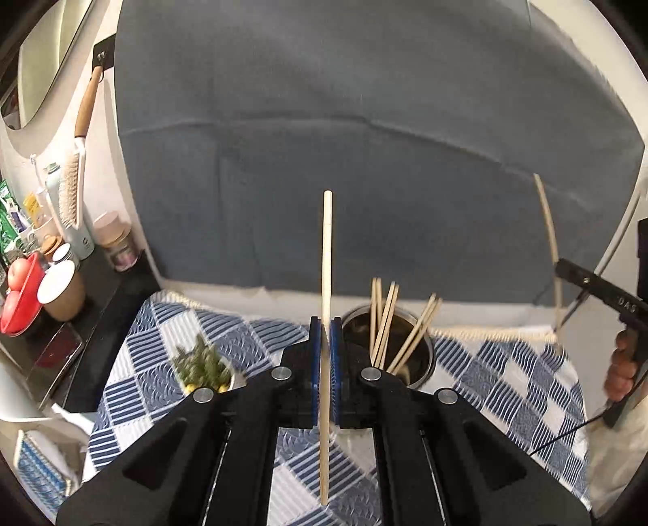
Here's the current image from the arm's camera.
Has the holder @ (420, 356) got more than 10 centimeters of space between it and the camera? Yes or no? yes
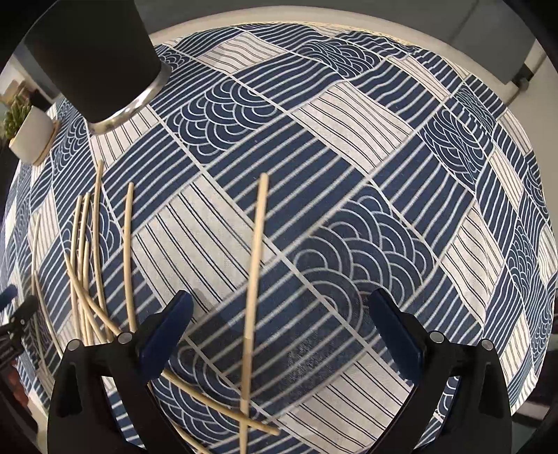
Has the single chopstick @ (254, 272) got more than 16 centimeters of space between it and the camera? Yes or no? no
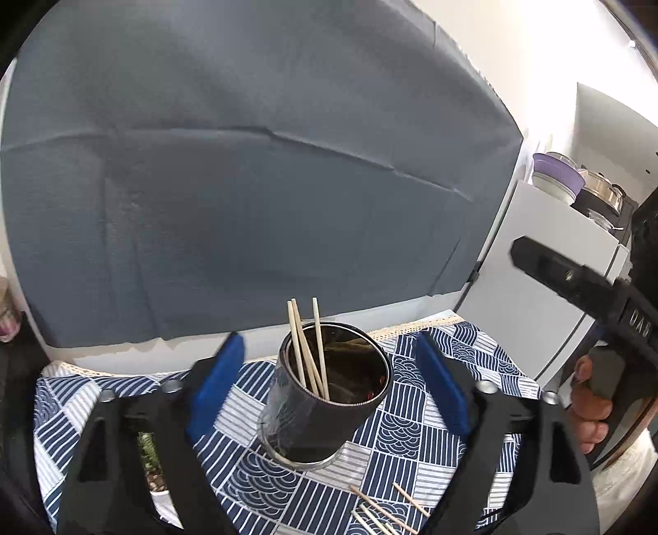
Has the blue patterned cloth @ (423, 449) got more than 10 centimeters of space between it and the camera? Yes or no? yes
